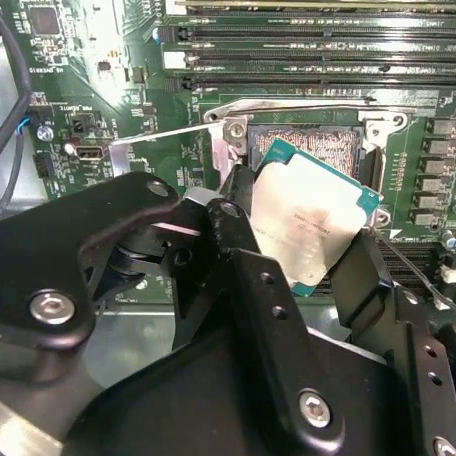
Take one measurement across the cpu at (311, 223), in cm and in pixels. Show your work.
Actual span ≈ 4.3 cm
Endpoints: (255, 178), (344, 249)
Span in the image = √((344 - 255)² + (249 - 178)²) = 114 px
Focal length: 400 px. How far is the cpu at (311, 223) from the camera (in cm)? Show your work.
Distance = focal length × actual span / span in the image = 400 × 4.3 / 114 = 15.1 cm
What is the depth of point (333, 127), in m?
0.203
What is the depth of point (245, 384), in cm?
6.9
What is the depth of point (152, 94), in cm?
19.8
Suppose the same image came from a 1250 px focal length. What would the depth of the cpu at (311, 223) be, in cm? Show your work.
Distance = focal length × actual span / span in the image = 1250 × 4.3 / 114 = 47.1 cm
